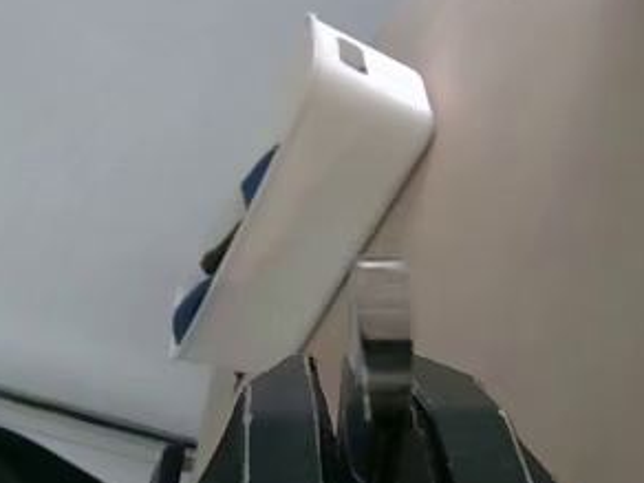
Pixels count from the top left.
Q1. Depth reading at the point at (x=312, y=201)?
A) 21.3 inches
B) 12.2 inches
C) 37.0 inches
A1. A) 21.3 inches

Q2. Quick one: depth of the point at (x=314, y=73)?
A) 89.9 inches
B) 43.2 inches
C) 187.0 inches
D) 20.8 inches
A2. D) 20.8 inches

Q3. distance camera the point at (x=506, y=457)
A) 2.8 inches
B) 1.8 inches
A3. A) 2.8 inches

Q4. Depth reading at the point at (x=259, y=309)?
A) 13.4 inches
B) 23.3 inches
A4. B) 23.3 inches

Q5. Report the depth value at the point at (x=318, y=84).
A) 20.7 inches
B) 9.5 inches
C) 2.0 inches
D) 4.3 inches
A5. A) 20.7 inches

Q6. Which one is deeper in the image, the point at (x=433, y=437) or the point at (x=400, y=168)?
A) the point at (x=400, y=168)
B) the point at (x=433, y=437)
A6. A) the point at (x=400, y=168)

